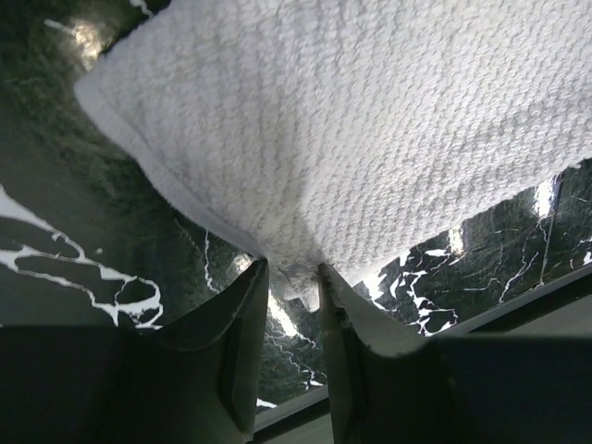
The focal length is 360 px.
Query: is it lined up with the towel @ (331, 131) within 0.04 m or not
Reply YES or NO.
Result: NO
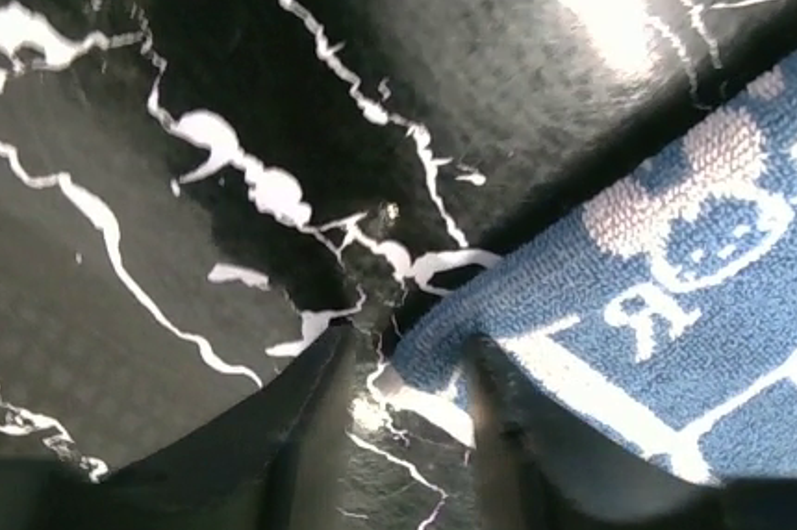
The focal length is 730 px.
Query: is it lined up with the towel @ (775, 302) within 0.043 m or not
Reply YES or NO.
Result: NO
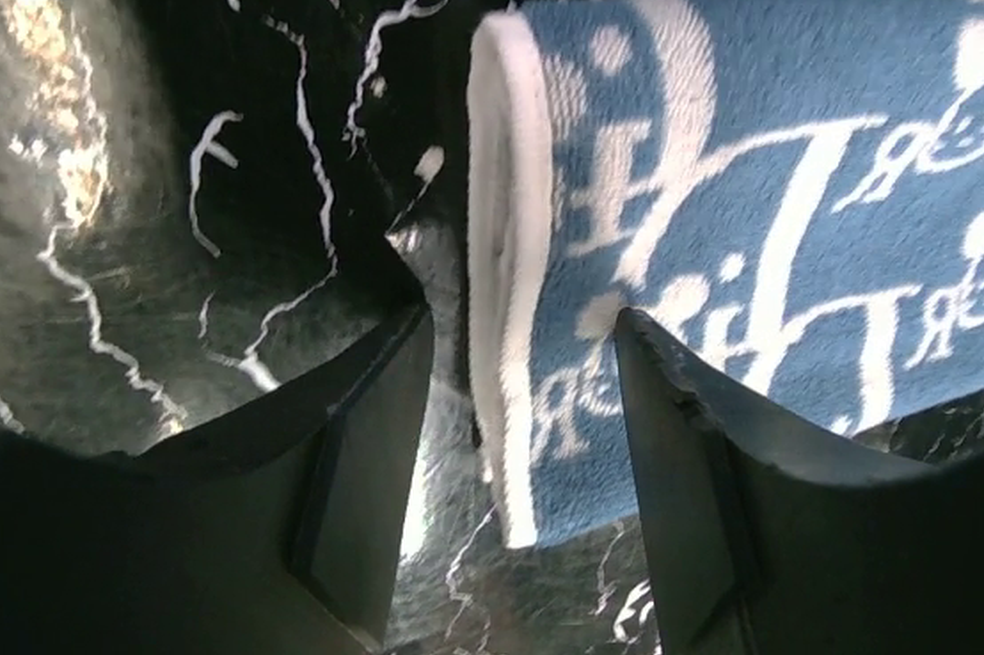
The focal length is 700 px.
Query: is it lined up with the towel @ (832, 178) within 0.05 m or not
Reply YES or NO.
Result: NO
